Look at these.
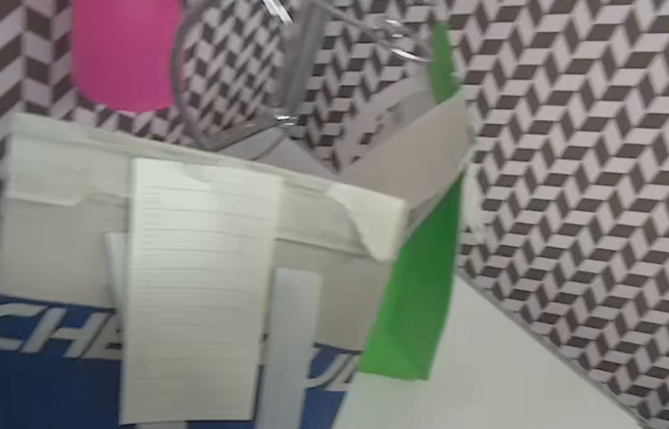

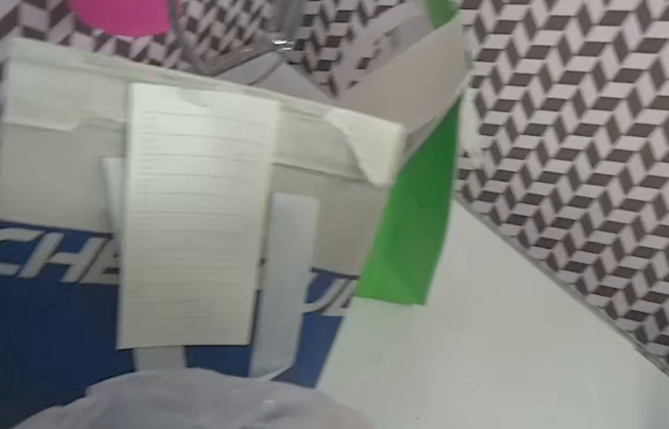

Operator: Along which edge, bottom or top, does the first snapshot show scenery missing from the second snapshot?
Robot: top
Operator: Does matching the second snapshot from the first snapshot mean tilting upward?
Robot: no
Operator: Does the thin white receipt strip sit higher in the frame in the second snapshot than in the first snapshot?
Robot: yes
